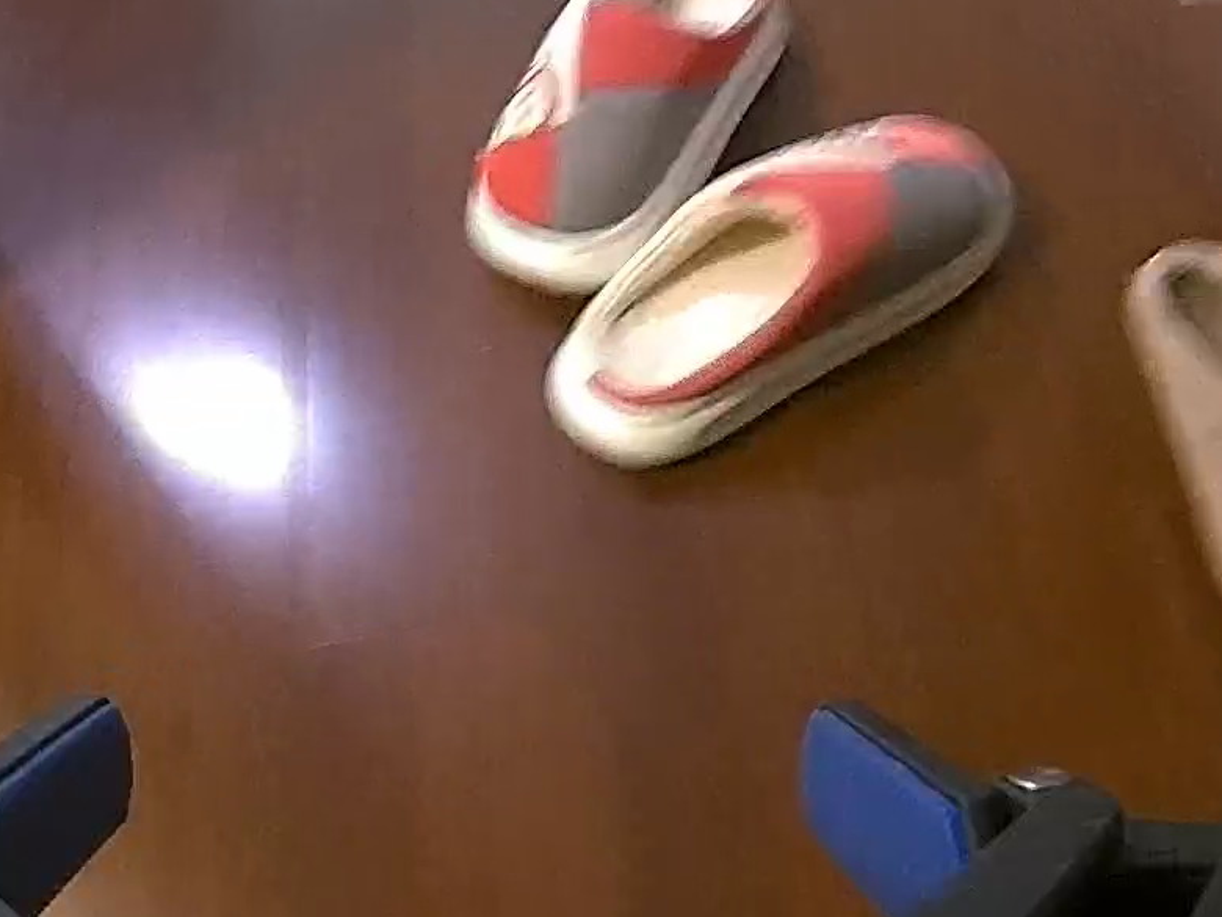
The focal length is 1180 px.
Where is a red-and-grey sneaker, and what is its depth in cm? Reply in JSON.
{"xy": [820, 250], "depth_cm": 52.0}
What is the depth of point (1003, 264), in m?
0.60
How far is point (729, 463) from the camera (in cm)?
58.1
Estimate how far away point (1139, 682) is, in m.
0.48
